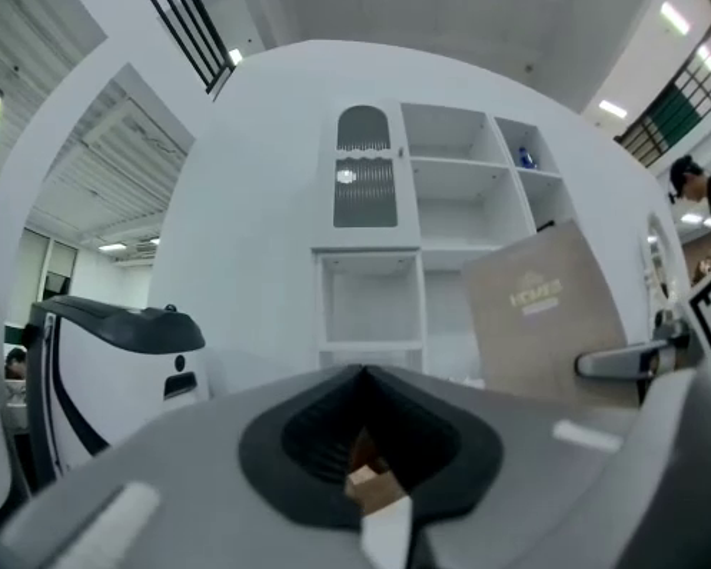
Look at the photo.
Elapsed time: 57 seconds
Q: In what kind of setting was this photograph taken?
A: An indoor space with white walls
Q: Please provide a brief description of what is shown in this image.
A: A wide-angle view over a grey and black gripper shows a white wall with a white shelving unit, a tan panel-like object with pale lettering held at the right, a white and black machine at the left, and a person at the right edge.
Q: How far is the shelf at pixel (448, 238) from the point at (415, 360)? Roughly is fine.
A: About 21 inches, straight-line.
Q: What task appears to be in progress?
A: Handling a flat tan object near shelves
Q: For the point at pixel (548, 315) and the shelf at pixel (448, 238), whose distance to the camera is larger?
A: The shelf is the more distant one.
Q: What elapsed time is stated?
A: The stated elapsed time is 57 seconds.
